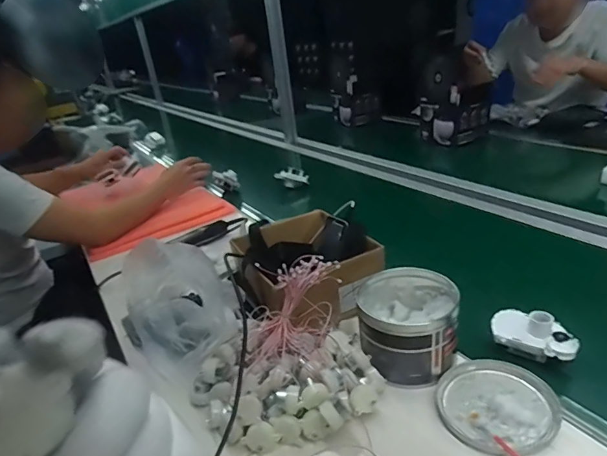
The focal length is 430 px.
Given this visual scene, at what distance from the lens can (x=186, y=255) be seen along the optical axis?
630mm

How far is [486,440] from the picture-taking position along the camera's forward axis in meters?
0.446

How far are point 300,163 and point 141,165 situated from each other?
0.633 metres

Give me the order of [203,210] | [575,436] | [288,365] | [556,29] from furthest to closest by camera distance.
[556,29], [203,210], [288,365], [575,436]

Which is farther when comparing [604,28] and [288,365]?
[604,28]

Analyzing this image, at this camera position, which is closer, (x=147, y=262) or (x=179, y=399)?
(x=179, y=399)

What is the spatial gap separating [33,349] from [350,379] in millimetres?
447

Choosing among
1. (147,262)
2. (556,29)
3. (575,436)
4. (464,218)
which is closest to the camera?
(575,436)

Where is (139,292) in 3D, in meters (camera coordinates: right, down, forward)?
(-0.269, 0.106, 0.697)

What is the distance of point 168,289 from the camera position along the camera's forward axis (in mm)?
707

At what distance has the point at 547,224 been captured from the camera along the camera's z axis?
2.923ft

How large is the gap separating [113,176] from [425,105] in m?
1.038

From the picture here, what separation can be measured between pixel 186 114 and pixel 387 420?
7.374 feet

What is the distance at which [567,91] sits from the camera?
1657mm

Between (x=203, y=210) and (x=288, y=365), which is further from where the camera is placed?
(x=203, y=210)

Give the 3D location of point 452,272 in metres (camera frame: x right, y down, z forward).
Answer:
(0.487, 0.149, 1.397)

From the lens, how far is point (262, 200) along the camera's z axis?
1.744 meters

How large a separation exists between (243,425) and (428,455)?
0.669 ft

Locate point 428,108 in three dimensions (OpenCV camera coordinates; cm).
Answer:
(42.4, -40.4, 149.2)

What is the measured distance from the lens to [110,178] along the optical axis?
1.340m

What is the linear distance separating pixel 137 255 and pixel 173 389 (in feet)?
0.739

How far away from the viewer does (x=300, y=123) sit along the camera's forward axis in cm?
210.4

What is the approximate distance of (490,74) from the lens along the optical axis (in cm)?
148.7
